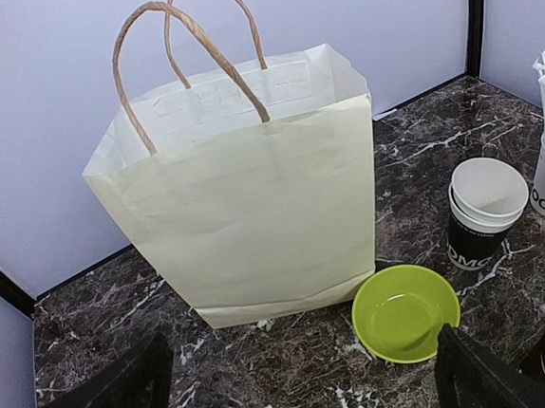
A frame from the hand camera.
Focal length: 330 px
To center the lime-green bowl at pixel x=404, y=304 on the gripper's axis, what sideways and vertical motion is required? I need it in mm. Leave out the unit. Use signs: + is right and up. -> +121, -182
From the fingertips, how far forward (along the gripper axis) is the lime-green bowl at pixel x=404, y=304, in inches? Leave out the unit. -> 7.7
